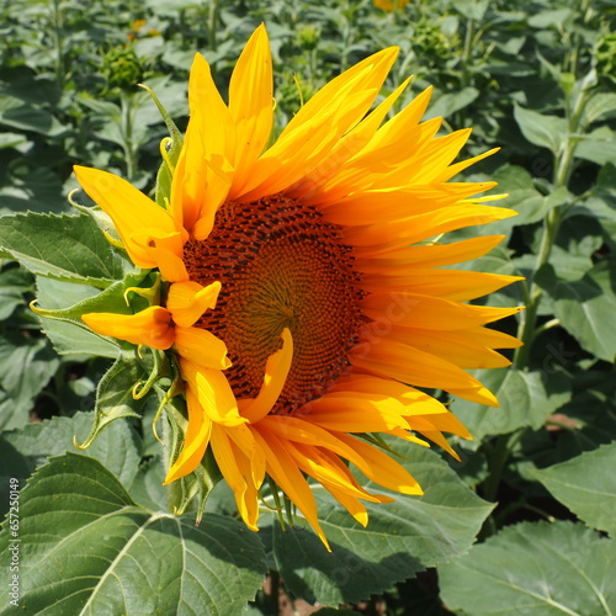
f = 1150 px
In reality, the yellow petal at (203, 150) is 2.2 centimeters wide.
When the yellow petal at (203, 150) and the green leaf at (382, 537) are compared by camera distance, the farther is the green leaf.
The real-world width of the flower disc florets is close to 10.1 centimeters.
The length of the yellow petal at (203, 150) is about 7.7 centimeters.
